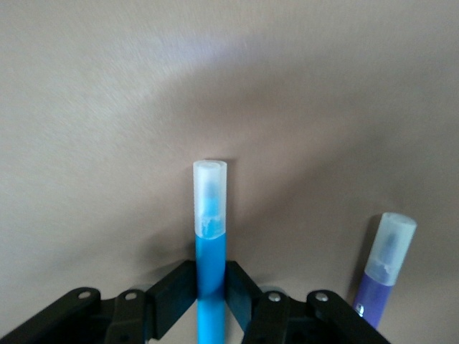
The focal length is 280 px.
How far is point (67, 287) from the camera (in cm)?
16.1
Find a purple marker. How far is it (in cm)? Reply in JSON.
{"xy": [383, 268], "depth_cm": 14.3}
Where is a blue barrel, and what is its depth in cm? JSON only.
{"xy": [211, 280], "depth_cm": 14.1}
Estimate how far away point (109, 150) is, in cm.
13.9
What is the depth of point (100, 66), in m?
0.128
